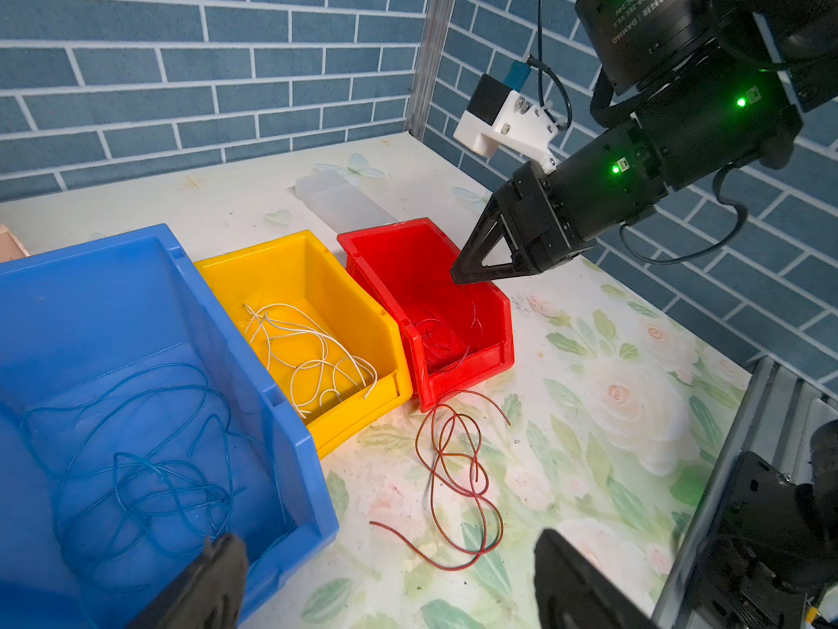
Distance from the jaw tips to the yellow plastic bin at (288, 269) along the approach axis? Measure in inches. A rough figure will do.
11

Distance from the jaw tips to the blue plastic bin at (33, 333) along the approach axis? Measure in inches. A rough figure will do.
6

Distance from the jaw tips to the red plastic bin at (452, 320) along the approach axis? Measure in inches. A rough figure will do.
12

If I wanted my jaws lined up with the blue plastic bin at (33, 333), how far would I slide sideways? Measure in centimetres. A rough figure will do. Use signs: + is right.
-24

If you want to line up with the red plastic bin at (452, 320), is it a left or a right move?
right

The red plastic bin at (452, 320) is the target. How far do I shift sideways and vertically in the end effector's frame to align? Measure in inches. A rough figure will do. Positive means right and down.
[3, 3]

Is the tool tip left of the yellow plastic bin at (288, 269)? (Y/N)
N

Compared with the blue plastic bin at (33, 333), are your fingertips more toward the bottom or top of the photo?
bottom

